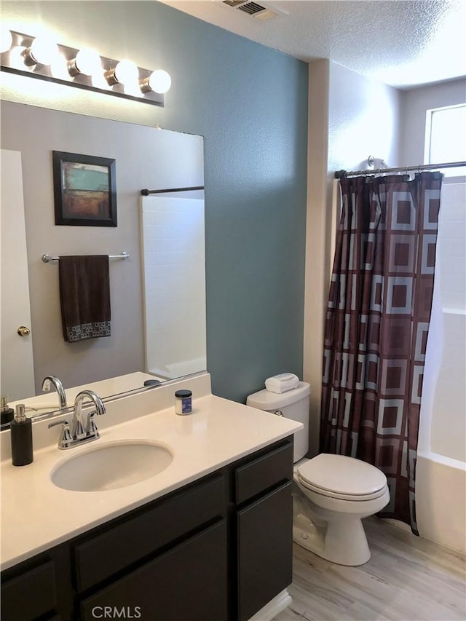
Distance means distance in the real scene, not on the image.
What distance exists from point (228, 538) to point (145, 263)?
43.8 inches

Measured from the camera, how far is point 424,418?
262cm

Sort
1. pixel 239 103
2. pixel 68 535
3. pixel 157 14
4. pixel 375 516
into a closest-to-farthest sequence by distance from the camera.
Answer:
pixel 68 535 → pixel 157 14 → pixel 239 103 → pixel 375 516

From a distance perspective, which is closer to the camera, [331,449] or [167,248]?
[167,248]

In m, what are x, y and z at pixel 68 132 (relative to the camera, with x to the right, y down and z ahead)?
(-0.58, -0.63, 1.73)

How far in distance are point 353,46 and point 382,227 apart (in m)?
0.92

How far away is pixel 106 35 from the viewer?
71.0 inches

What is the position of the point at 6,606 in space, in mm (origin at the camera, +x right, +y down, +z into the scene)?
(-534, 696, 1152)

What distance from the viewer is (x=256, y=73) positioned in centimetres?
242

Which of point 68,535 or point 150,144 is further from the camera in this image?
point 150,144

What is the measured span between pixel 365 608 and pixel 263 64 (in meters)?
2.57

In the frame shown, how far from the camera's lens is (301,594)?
219cm

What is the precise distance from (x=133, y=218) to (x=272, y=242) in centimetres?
91

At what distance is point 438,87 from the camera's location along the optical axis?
3.21 m

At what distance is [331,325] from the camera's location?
9.40 feet

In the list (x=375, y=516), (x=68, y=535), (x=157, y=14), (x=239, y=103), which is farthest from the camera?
(x=375, y=516)

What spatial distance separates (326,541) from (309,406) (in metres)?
0.78

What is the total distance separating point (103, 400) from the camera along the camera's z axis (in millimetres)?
1891

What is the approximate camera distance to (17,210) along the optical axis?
63.8 inches

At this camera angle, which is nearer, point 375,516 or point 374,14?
point 374,14

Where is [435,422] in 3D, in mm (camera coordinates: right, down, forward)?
(1359, 754, 3293)

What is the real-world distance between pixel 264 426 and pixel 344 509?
0.67 meters

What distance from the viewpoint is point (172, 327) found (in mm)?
2186
